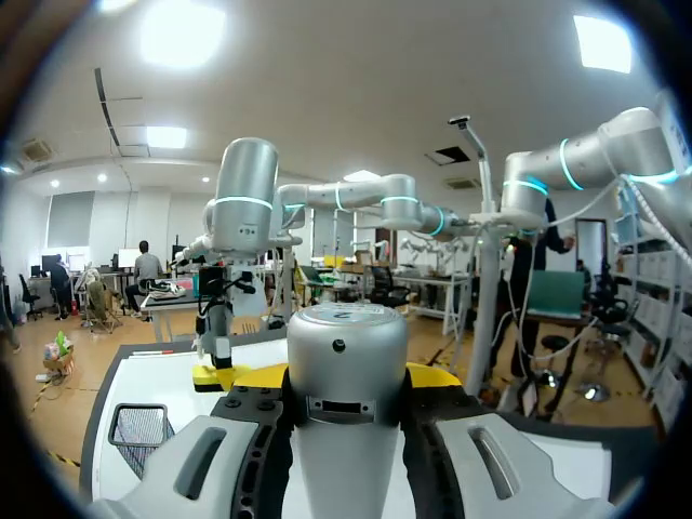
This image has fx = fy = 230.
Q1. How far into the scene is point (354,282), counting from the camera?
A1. Roughly 2.60 meters.

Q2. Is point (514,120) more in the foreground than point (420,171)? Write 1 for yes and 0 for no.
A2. 1

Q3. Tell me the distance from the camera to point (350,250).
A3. Roughly 5.50 meters.

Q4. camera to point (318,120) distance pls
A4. Roughly 2.31 meters.

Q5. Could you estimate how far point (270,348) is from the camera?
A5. Roughly 0.62 meters.

